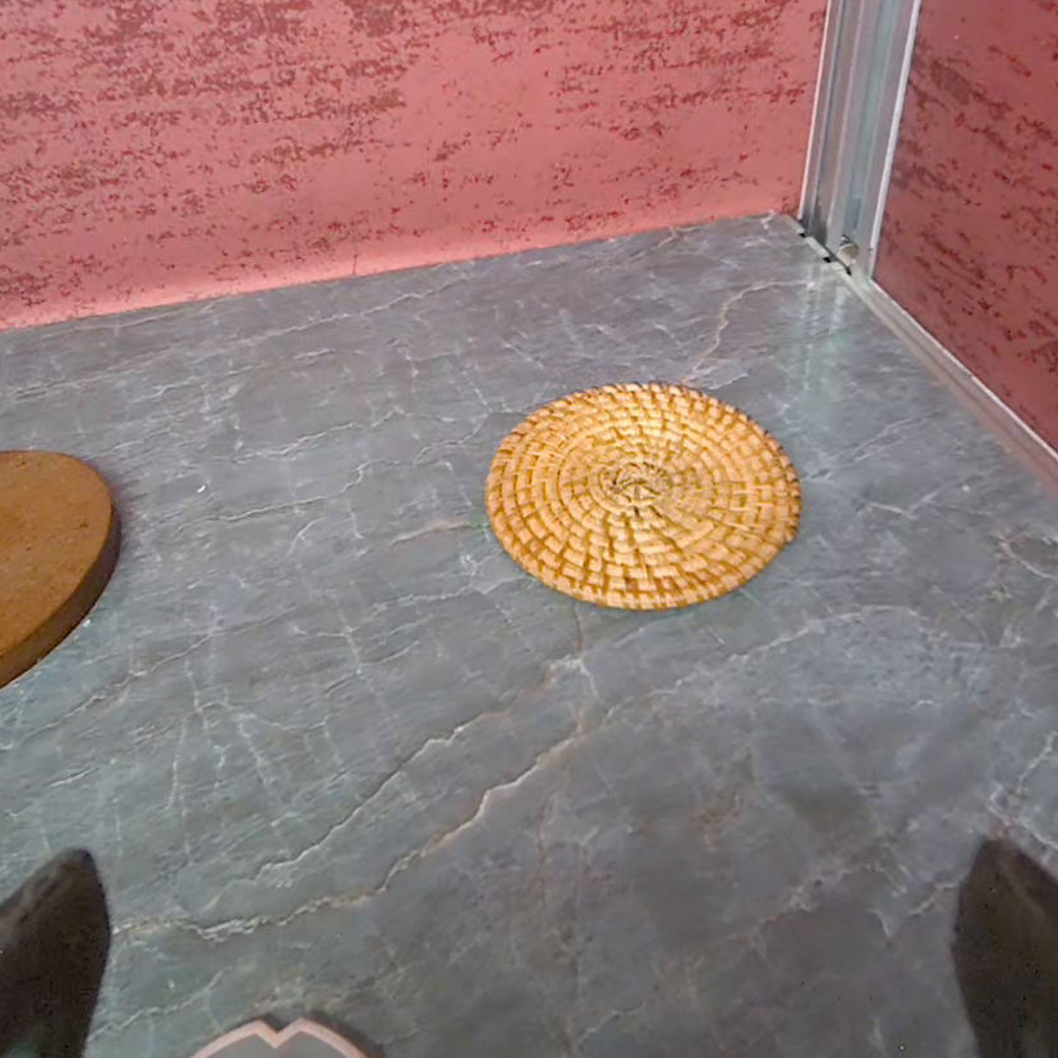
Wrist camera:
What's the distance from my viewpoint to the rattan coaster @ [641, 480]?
Approximately 30.6 centimeters
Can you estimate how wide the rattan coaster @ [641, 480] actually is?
Approximately 10.6 centimeters
